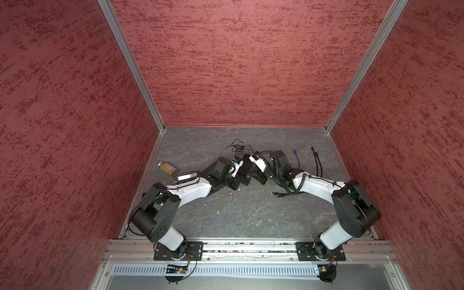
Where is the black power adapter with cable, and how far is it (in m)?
(238, 145), 1.131 m
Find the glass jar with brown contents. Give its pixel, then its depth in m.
(166, 168), 0.964 m
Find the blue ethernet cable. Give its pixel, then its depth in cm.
(294, 149), 111.4 cm
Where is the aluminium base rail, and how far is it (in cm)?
(215, 252), 76.5 cm
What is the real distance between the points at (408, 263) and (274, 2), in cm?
117.9
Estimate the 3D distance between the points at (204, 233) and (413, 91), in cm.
104.3
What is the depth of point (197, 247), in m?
0.756
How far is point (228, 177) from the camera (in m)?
0.786
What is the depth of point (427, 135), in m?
0.626
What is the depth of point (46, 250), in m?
0.513
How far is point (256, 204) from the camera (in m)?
0.894
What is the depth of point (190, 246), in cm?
75.6
